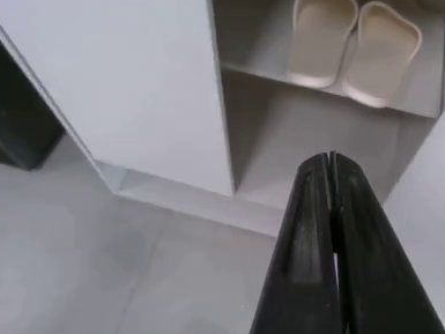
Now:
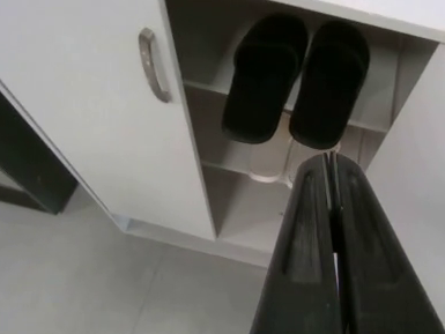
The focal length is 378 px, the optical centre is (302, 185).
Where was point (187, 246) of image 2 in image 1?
[193, 213]
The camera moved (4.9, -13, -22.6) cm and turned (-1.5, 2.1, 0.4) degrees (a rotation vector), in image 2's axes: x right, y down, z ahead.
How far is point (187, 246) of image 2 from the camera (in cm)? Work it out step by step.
Match in image 1: (193, 213)
Lens distortion: small
Corrected for the turn = (193, 213) rotated by (1.5, -2.1, -0.4) degrees = (178, 204)
Disparity in y = 204 - 246 = -42 px
Pixels from centre = 204 - 185 = 19 px
Depth = (focal length · move down - pixels from centre · move ahead) / disparity = (378 · (-13) - 19 · (-22.6)) / (-42) = (-4914 - (-429.4)) / (-42) = -4484.6 / (-42) = 106.8 cm
